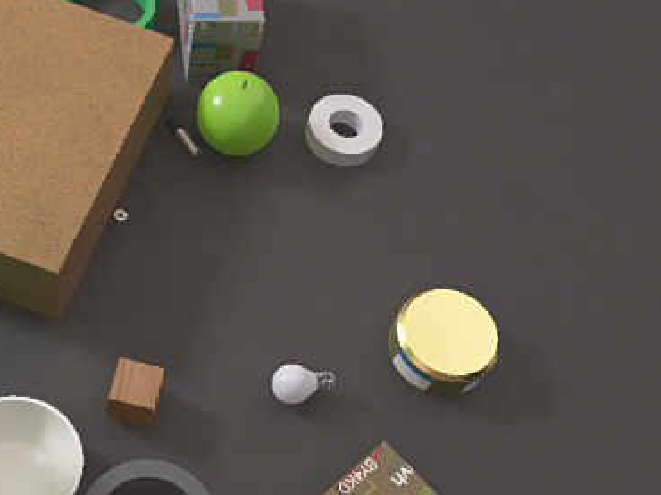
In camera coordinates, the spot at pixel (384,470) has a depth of 0.774 m.
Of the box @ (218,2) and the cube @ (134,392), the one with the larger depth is the box.
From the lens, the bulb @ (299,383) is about 0.796 m away.
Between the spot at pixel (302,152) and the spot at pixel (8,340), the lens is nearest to the spot at pixel (8,340).
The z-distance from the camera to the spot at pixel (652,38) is 1.124 m.
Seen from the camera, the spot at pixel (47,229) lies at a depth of 0.766 m.
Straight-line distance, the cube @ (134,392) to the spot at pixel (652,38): 0.675 m.
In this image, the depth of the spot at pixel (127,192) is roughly 0.890 m.
